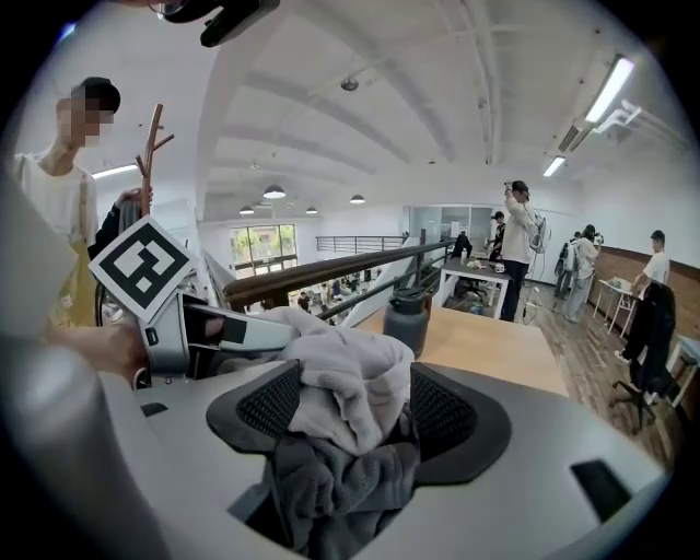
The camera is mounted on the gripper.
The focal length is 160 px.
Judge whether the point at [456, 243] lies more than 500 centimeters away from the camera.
No.

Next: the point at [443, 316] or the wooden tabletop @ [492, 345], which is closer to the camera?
The wooden tabletop @ [492, 345] sits closer.

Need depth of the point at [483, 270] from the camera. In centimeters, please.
Close to 161.7 centimeters.

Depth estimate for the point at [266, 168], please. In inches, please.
I'd estimate 130.1 inches.

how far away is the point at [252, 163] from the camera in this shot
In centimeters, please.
295.2 centimeters from the camera.

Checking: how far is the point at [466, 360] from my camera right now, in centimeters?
Around 45.0 centimeters.

